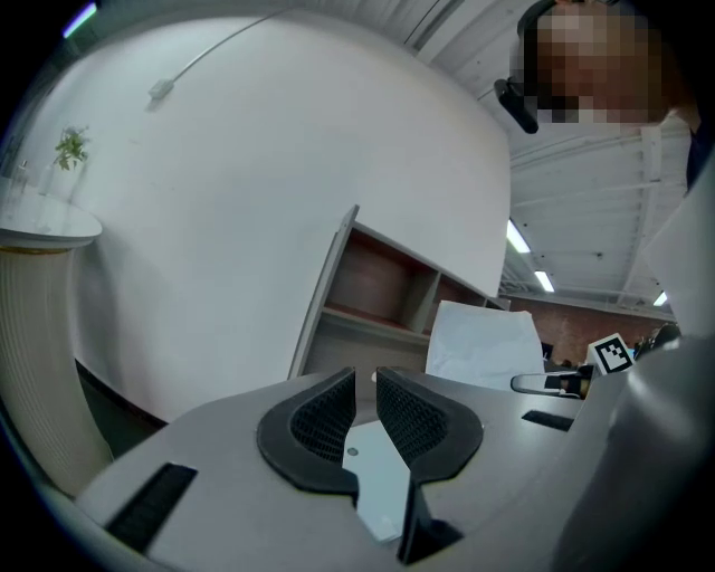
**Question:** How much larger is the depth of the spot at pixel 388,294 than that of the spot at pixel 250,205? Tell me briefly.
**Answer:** Looks like 17.1 cm.

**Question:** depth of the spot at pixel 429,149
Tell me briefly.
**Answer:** The spot at pixel 429,149 sits about 60.2 cm away.

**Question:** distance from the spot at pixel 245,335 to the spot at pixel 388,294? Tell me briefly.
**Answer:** It's about 48.0 cm.

